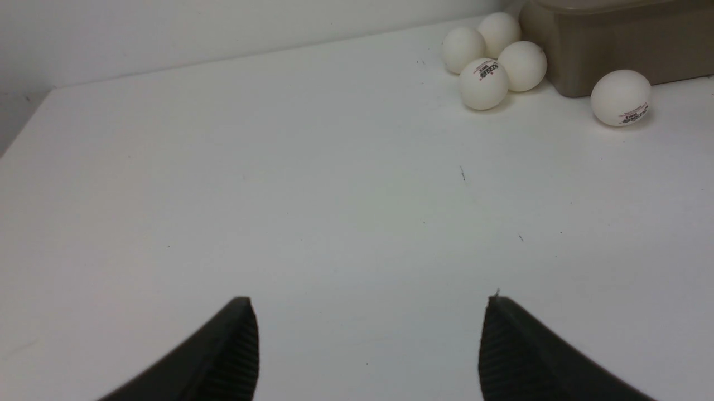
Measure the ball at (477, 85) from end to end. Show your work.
True size ≈ 3.8 cm
Edge pixels: (459, 91), (507, 77)
Size in the image = sqrt((507 - 459)^2 + (91 - 77)^2) = 50 px
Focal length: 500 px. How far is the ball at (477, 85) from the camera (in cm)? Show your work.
Depth = focal length * true size / size in the image = 500 * 3.8 / 50 = 38.0 cm
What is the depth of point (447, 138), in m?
0.40
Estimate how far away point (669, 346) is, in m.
0.25
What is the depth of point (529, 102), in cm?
41.9
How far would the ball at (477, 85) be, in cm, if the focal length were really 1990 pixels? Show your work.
Depth = focal length * true size / size in the image = 1990 * 3.8 / 50 = 151.2 cm
